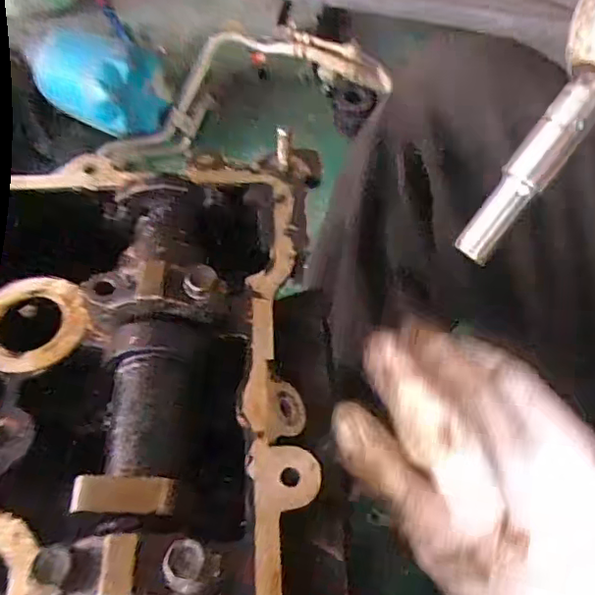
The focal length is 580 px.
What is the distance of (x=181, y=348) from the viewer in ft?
0.651

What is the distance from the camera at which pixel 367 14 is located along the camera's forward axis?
3.262 feet

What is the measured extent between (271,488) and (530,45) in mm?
1054

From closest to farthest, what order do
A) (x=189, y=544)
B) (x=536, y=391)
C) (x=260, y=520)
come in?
(x=189, y=544), (x=260, y=520), (x=536, y=391)

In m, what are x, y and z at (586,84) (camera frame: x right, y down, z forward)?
(0.111, -0.082, 0.223)

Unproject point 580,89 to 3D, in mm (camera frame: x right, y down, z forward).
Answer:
(109, -80, 224)

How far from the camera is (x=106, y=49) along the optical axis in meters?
0.827

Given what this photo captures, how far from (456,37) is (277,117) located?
13.52 inches

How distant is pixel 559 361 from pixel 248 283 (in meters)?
0.251

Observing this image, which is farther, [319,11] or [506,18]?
[319,11]

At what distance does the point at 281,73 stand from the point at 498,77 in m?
0.417

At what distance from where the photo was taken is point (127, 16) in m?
1.126

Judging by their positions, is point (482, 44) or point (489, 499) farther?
point (482, 44)

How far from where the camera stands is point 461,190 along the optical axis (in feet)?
1.191

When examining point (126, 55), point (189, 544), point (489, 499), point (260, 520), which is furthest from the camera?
point (126, 55)

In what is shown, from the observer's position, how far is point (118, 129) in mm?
843

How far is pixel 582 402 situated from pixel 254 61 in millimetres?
807

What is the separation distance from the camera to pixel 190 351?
0.200 m

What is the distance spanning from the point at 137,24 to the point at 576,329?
104.9cm

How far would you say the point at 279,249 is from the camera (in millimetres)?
234

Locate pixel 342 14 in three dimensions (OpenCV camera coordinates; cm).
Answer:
(7.8, -49.6, 101.8)

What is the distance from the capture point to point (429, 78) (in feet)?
3.680

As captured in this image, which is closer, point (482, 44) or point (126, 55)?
point (126, 55)
